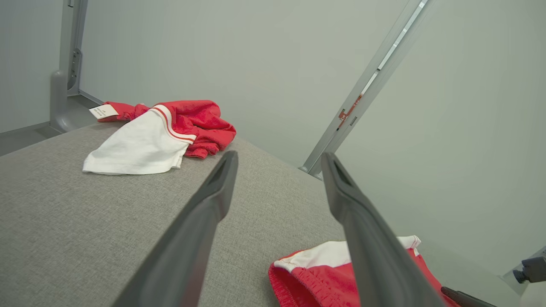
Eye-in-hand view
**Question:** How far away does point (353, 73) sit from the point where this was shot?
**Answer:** 66.8 cm

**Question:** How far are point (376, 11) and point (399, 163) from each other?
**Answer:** 50.5 cm

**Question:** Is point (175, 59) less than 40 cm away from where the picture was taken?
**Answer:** nope

